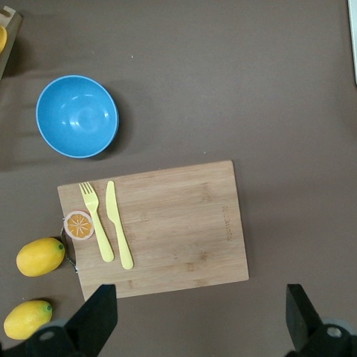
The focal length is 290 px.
> Would you mind estimating how wide the board @ (173,230) is? (Unit: millimeters)
238 mm.
> Can you estimate how long the board @ (173,230) is? (Unit: millimeters)
339 mm.
> Compute the depth of the board @ (173,230) in camera coordinates. (Unit: millimeters)
547 mm.
